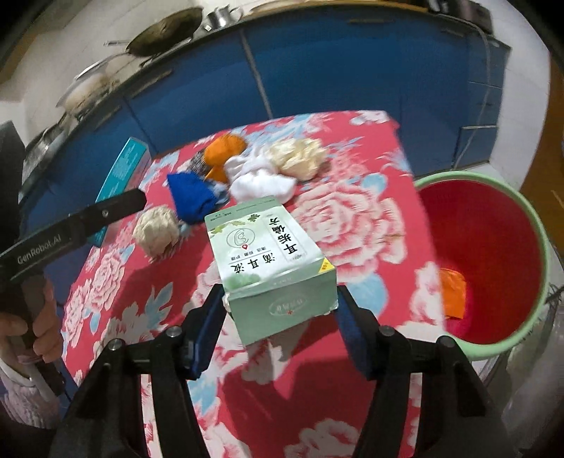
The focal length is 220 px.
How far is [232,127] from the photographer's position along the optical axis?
593 mm

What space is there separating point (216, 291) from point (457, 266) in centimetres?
45.7

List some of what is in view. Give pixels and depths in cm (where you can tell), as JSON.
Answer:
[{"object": "pale green box", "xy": [271, 257], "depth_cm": 11.6}, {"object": "smaller cream wad", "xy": [157, 229], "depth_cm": 22.1}, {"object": "red basin", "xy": [486, 254]}, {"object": "orange scrap", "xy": [453, 292], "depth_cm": 31.8}]

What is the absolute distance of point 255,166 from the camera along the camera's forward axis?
218 millimetres

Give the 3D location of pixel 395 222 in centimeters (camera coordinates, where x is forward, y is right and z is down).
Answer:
(17.9, 10.6, -1.0)

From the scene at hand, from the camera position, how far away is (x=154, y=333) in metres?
0.180

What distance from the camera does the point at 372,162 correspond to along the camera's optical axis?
236 millimetres

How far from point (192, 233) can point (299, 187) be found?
0.454 ft

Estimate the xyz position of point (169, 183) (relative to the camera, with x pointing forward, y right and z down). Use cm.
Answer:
(25.6, -14.9, -6.7)

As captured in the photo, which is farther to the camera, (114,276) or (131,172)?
(114,276)

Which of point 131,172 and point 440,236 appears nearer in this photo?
point 131,172

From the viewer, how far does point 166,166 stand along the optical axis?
0.413m

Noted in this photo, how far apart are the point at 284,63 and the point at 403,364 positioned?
2.141 ft

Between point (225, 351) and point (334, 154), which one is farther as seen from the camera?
point (334, 154)

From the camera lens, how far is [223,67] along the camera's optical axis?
1.448ft

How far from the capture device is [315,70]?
482 millimetres

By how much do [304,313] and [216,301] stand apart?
44 mm

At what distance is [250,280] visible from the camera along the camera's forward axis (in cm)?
10.4
